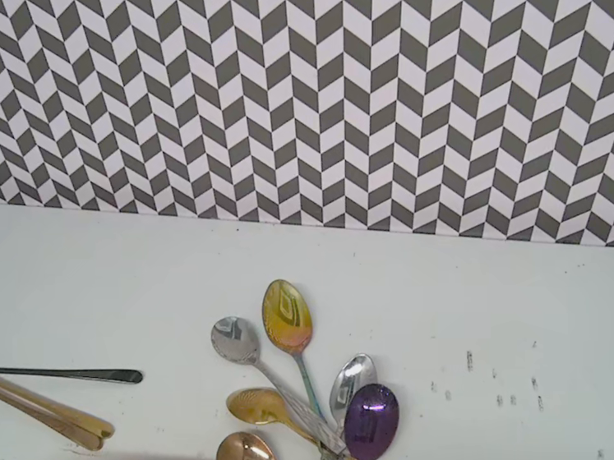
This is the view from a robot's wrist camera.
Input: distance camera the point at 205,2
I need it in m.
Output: 0.493 m.
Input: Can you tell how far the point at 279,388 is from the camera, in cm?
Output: 43.6 cm.
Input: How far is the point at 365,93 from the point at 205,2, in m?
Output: 0.156 m.
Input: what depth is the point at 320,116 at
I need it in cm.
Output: 53.2 cm.
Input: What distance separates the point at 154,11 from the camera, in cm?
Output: 50.4 cm.
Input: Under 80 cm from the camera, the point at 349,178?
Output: Yes.
